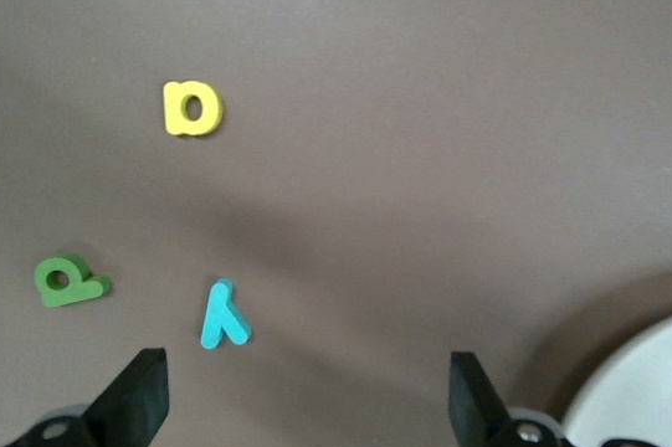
Operator: Would someone who claims the plate at pixel (666, 391) lies left of the image centre be mistaken?
[A] no [B] yes
Robot: B
Operator: If the plate at pixel (666, 391) were dragged vertically to the bottom of the photo, would the bottom-left quarter contain it?
[A] yes [B] no
Robot: B
